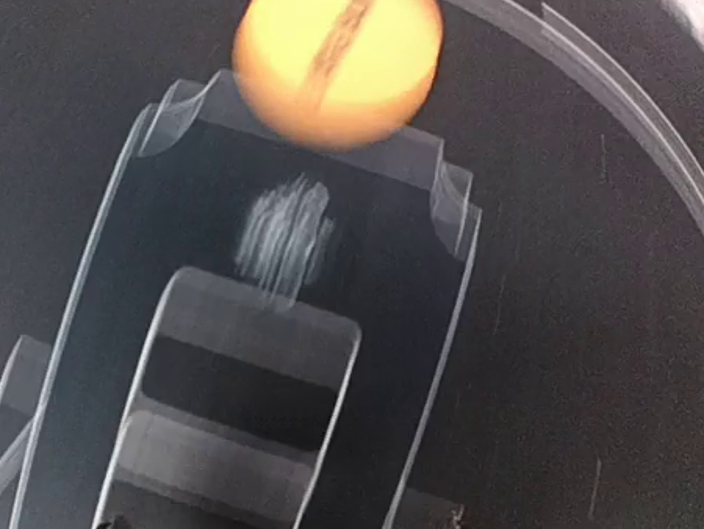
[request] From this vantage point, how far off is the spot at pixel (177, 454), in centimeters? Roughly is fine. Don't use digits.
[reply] Eleven centimetres
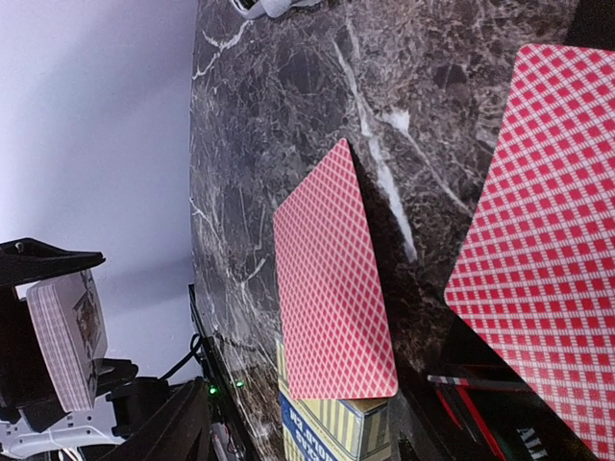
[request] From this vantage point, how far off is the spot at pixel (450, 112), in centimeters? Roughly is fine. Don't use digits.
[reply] Seven centimetres
